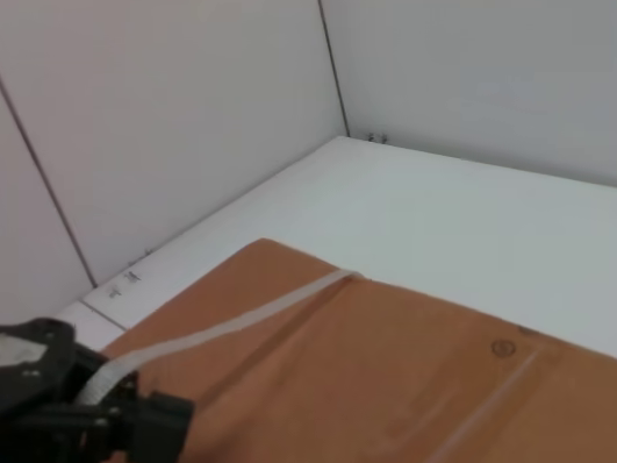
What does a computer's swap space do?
It lets the system move less-used memory pages to disk when RAM runs low.

distance camera the strap at (248, 315)
Tell me briefly.
654 millimetres from the camera.

Quick one: how much further out is pixel (288, 165) than pixel (252, 244)? Tell me briefly.
168 millimetres farther.

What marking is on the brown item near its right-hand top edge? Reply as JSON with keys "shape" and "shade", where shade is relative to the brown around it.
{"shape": "round", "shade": "darker"}

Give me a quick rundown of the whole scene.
A flat brown item with pale strips across it lies on a white surface, with plain white panels standing behind it. A black gripper part shows at the lower left, next to the end of one of the strips.

please estimate depth for pixel (519, 199)
Tell me briefly.
I'd say 733 millimetres.

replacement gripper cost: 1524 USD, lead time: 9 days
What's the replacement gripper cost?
1524 USD

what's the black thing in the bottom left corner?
Part of the gripper

How far is pixel (210, 84) from me, looking through this camera? Tell me briefly.
Depth: 802 millimetres.

